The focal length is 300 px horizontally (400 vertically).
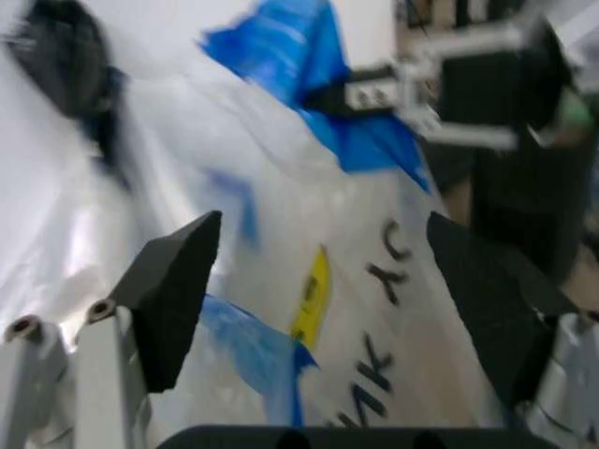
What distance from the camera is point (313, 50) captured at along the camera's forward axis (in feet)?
0.640

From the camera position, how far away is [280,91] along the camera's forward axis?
20.0 cm

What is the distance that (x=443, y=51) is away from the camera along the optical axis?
0.500ft

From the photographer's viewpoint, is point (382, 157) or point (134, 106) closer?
point (382, 157)

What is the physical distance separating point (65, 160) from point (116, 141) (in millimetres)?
44

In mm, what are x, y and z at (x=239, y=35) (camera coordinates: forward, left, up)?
(213, 41, 101)

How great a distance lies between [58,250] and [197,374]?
0.143m

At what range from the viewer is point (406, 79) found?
0.172 meters

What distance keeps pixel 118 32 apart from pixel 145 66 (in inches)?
1.13

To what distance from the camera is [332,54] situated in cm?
19.9

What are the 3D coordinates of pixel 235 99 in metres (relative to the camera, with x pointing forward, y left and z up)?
(0.355, 0.073, 0.111)

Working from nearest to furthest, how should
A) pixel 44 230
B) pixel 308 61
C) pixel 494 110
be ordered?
pixel 494 110 → pixel 308 61 → pixel 44 230

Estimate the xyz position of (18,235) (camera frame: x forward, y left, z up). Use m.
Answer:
(0.240, 0.222, -0.005)

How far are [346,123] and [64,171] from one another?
0.232 m

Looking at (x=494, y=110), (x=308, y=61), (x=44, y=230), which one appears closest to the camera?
(x=494, y=110)

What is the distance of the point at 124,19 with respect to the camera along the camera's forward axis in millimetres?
268

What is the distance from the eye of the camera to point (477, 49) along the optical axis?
14.1 centimetres

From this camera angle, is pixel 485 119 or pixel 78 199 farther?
pixel 78 199

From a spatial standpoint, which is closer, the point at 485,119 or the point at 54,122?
the point at 485,119

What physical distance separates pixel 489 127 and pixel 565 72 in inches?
1.44

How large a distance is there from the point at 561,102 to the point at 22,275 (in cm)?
36.1

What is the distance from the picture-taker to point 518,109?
139 millimetres

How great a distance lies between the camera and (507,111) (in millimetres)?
140
